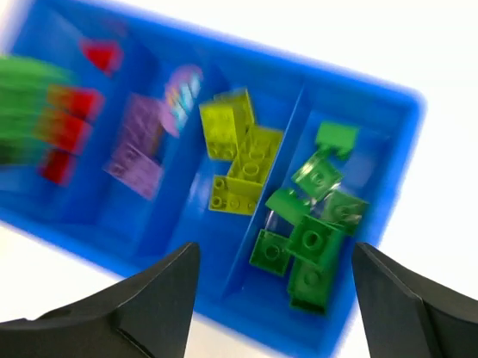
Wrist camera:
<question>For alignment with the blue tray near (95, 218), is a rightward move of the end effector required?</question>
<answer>No</answer>
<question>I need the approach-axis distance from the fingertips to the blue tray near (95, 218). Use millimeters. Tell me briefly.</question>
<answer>Approximately 127 mm.</answer>
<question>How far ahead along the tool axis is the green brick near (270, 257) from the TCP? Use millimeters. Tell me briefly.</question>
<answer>72 mm ahead.</answer>
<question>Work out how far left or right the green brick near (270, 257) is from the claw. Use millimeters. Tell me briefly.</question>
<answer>About 6 mm to the left, I think.</answer>
